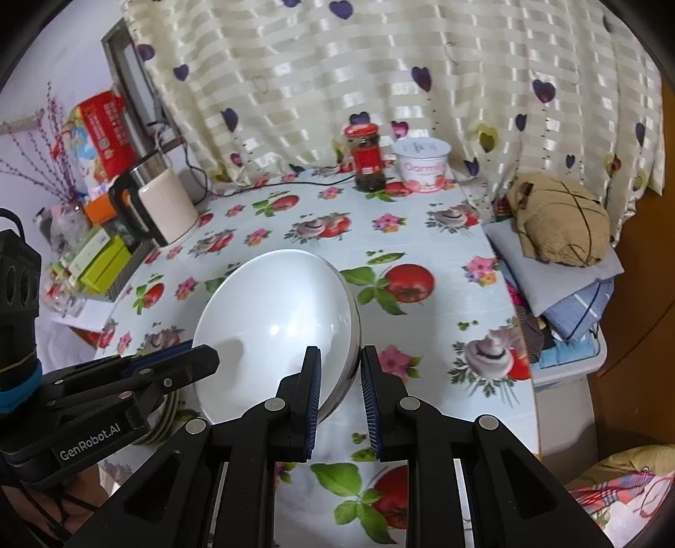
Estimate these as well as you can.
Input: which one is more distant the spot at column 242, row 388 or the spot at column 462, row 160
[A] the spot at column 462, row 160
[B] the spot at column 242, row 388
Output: [A] the spot at column 462, row 160
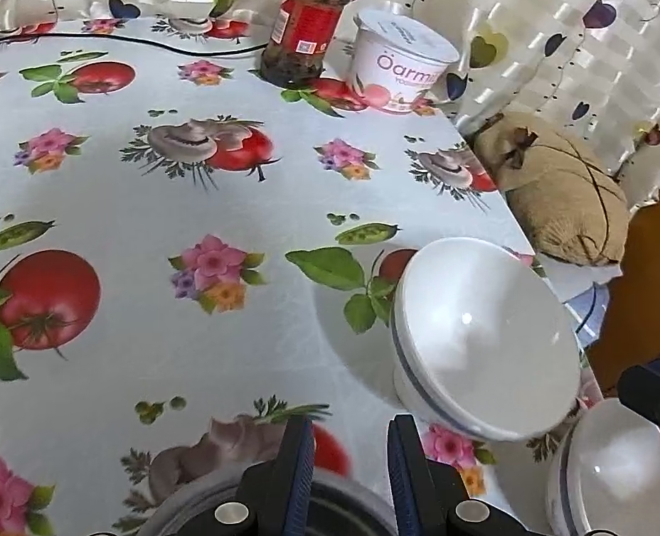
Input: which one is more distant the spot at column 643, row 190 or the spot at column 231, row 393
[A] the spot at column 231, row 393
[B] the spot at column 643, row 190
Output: [B] the spot at column 643, row 190
